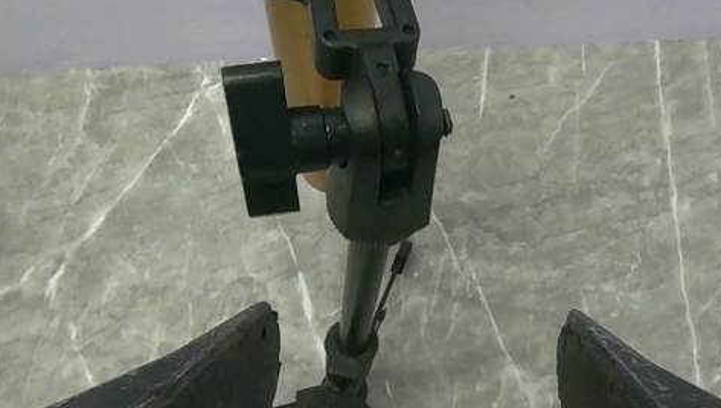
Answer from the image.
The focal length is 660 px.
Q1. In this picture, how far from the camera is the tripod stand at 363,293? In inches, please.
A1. Depth: 7.4 inches.

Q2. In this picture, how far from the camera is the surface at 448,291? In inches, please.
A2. Depth: 16.4 inches.

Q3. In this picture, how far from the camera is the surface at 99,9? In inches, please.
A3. Depth: 17.3 inches.

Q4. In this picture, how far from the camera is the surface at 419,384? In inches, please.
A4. Depth: 15.3 inches.

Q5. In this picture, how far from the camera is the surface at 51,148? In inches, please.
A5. Depth: 17.5 inches.

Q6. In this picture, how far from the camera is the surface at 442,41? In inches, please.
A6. Depth: 19.8 inches.

